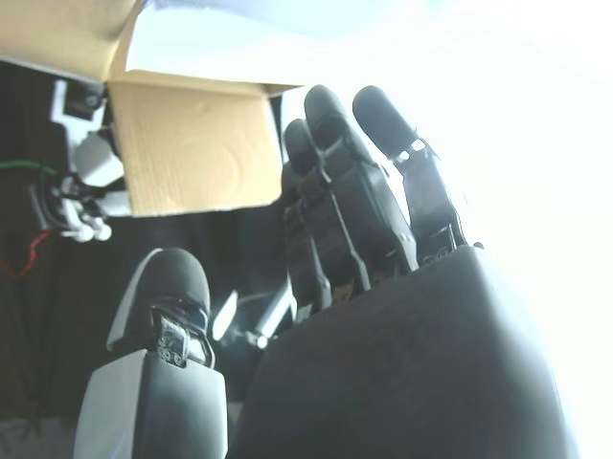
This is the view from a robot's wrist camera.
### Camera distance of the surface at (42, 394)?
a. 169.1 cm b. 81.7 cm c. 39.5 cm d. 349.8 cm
b. 81.7 cm

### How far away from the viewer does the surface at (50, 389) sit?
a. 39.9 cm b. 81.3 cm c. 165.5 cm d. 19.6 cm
b. 81.3 cm

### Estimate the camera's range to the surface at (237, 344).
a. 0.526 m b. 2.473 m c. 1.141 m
a. 0.526 m

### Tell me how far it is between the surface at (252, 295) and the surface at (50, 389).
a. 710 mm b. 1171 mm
a. 710 mm

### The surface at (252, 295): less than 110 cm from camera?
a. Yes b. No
a. Yes

